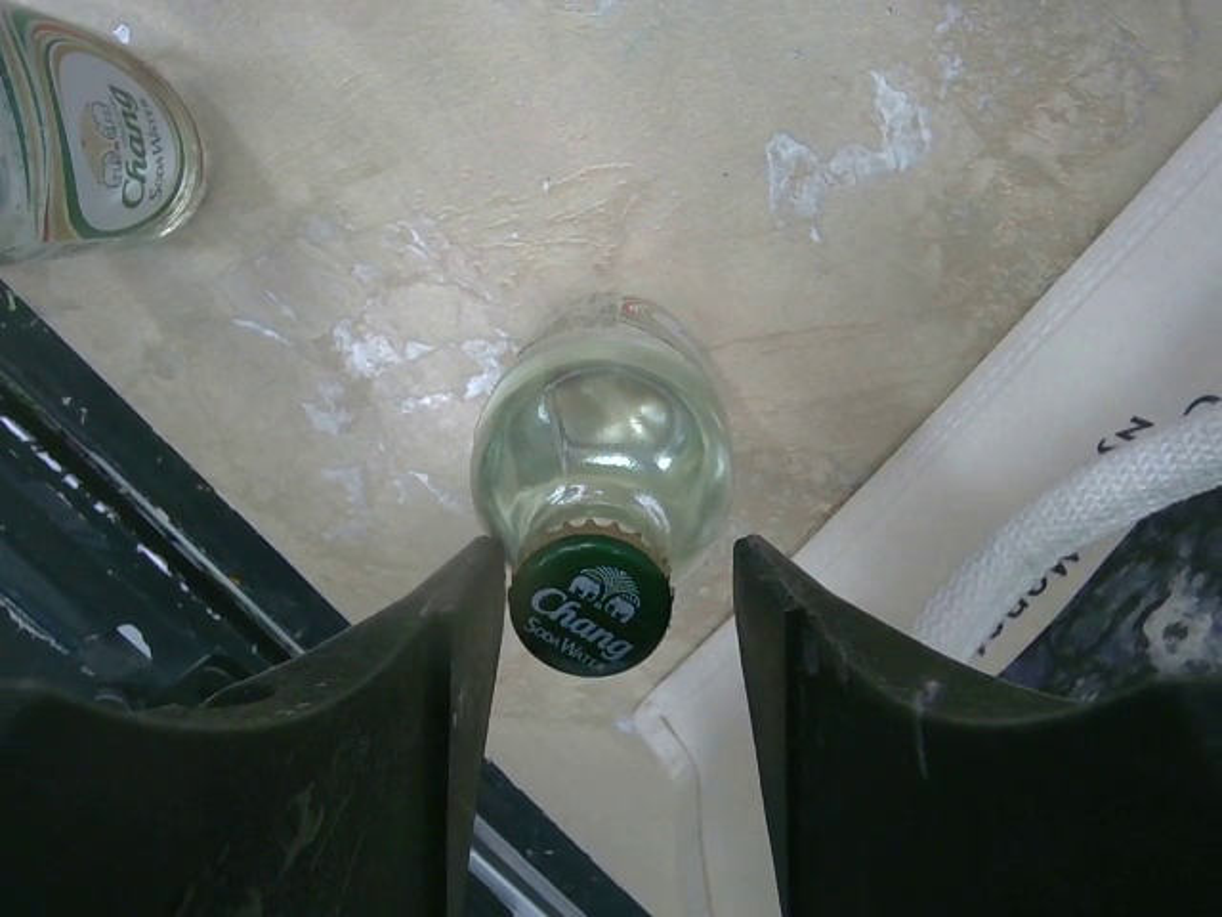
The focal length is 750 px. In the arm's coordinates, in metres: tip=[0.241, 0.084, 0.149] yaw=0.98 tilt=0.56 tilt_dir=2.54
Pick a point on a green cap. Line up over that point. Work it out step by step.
Green cap: at (589, 602)
Going straight down, the gripper lands at: (618, 548)
Gap right in the image: about -0.005 m
Gap up in the image: about 0.004 m
Image right, in the arm's axes = (cos(yaw), sin(yaw)) = (cos(0.98), sin(0.98)) = (0.557, 0.830)
Image up, in the arm's axes = (-sin(yaw), cos(yaw)) = (-0.830, 0.557)
Move = gap right * image right + gap up * image up = -0.005 * (0.557, 0.830) + 0.004 * (-0.830, 0.557) = (-0.006, -0.002) m
Target = tip + move = (0.241, 0.084) + (-0.006, -0.002) = (0.235, 0.082) m
Length of the move = sqrt((-0.006)^2 + (-0.002)^2) = 0.006 m
Lined up to begin with (within 0.02 m)? 0.006 < 0.02, so yes
